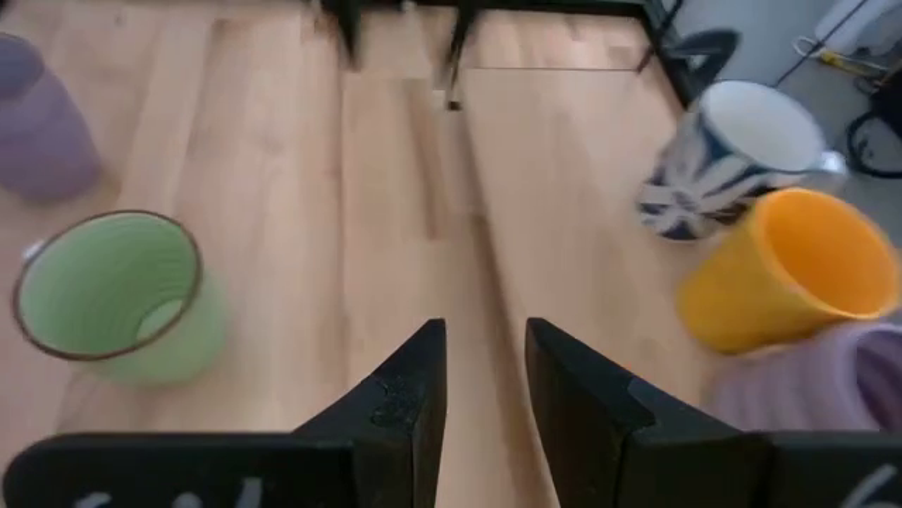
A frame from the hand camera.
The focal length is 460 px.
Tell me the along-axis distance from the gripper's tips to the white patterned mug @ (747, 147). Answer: Roughly 20.1 centimeters.
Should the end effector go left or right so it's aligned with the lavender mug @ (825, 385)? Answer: Right.
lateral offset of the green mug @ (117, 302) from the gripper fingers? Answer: 22.3 centimeters to the left.
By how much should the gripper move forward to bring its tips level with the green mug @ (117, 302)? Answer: Roughly 16.8 centimeters.
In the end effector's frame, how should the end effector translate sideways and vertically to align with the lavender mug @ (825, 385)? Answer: 17.9 centimeters to the right and 8.5 centimeters down.
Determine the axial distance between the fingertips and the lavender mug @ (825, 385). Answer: Roughly 9.6 centimeters.
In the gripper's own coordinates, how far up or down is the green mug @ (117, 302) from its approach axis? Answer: 7.4 centimeters down.
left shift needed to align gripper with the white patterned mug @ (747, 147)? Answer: No.
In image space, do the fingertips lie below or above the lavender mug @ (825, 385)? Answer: Above.
